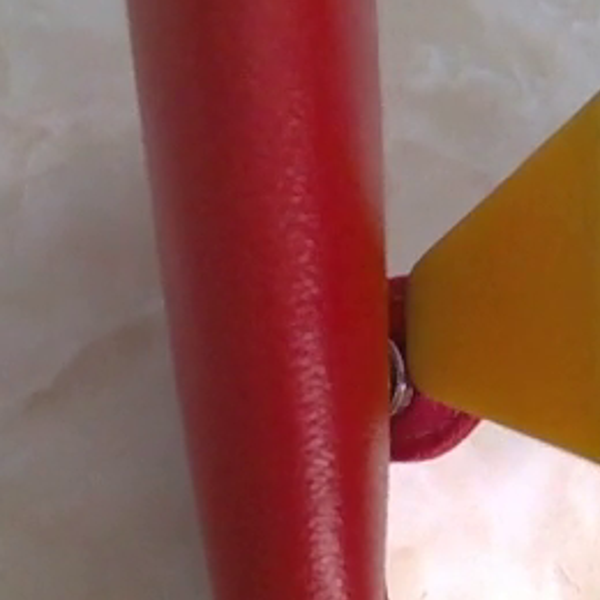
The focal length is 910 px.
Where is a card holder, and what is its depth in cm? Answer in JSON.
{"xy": [266, 388], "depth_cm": 5.5}
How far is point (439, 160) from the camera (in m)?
0.171
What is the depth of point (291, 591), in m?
0.055
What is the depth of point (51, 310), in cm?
12.0
